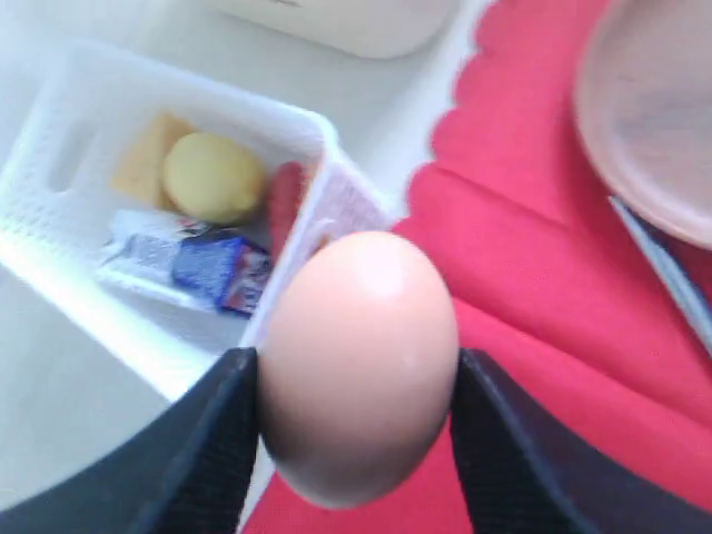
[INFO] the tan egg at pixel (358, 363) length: 5 centimetres
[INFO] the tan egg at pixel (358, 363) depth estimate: 10 centimetres
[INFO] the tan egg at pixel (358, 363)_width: 4 centimetres
